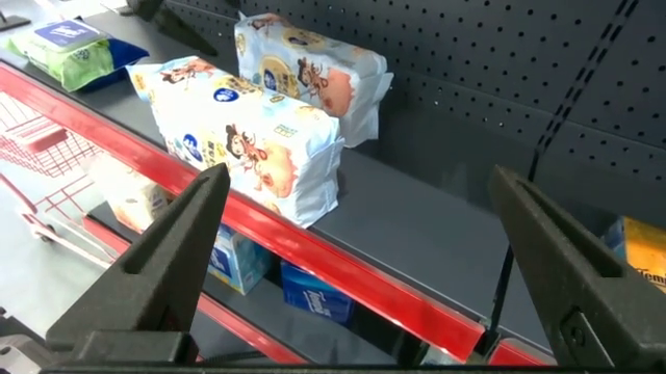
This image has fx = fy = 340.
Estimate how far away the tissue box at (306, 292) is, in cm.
65.4
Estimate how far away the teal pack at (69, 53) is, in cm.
50.8
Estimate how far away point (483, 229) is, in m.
0.362
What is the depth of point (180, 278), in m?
0.084
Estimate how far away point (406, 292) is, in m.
0.303
